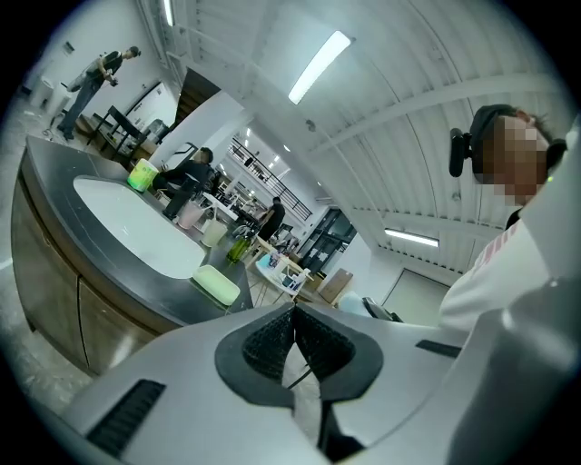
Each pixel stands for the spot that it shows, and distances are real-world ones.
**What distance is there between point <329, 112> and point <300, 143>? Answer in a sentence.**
The distance is about 1.07 m.

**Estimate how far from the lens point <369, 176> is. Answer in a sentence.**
Point <369, 176> sits about 2.21 m away.

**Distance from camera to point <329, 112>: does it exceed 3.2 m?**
no

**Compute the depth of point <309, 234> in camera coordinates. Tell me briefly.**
About 4.87 m from the camera.

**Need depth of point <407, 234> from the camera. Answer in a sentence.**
I'd say 2.15 m.

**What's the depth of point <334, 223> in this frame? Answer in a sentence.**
The camera is 4.76 m from point <334, 223>.

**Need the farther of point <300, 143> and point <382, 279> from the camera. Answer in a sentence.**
Point <382, 279> is more distant.

